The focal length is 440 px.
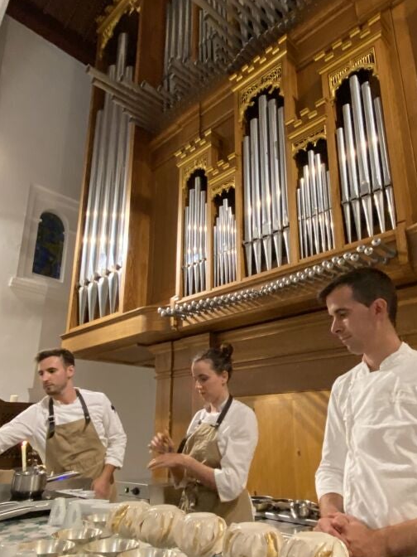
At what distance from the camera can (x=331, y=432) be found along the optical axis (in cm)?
187

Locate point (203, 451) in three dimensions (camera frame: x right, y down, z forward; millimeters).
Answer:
(-27, 907, 2251)

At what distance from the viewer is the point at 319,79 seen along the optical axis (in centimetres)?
381

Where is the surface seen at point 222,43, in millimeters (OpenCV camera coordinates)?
(148, -2296, 4463)

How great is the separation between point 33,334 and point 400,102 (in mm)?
5358

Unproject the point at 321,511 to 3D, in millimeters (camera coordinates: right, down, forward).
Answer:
(476, 983, 1778)

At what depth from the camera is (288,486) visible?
3326 millimetres

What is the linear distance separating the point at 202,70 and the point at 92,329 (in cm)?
297

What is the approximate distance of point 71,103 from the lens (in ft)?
25.9

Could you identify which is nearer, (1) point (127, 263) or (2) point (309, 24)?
(2) point (309, 24)

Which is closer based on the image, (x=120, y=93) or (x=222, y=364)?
(x=222, y=364)

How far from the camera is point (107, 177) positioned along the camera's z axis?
5572mm

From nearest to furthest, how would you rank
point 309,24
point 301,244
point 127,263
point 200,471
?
point 200,471 → point 301,244 → point 309,24 → point 127,263

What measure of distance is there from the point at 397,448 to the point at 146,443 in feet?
18.6

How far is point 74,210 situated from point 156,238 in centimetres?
303

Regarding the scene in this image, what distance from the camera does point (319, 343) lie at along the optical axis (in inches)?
130

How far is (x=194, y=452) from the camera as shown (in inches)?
90.6

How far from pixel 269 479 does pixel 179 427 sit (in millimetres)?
1065

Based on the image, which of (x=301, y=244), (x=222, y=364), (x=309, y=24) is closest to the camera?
(x=222, y=364)

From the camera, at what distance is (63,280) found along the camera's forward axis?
688cm

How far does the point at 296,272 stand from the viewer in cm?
305

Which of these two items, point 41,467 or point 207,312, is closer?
point 41,467

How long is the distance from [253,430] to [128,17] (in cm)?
669
